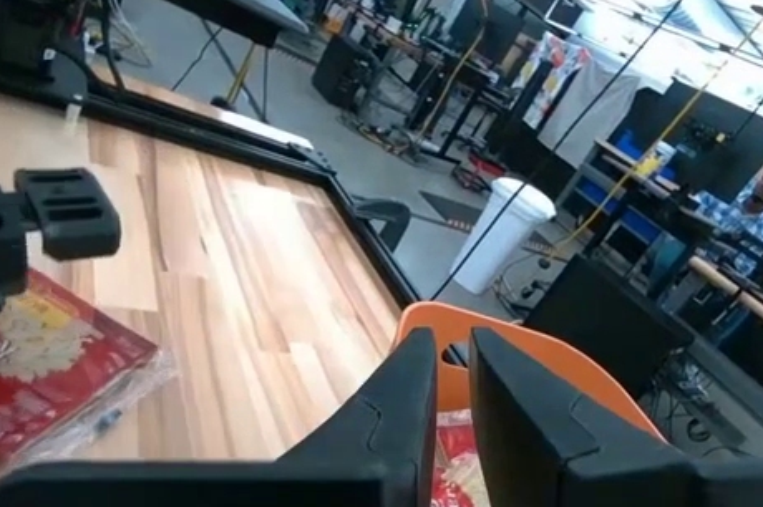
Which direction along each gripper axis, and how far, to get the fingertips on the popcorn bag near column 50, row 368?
207 mm to the left, then 107 mm down, then 158 mm forward

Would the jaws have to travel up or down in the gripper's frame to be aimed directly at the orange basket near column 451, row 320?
down

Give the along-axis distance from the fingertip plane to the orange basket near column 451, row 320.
about 215 mm

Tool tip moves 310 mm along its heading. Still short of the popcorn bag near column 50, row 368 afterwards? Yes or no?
no

